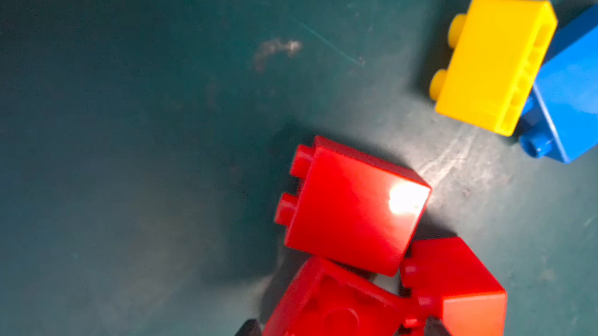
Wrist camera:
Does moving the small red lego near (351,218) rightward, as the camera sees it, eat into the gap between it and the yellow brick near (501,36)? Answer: yes
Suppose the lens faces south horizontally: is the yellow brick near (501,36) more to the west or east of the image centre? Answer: west
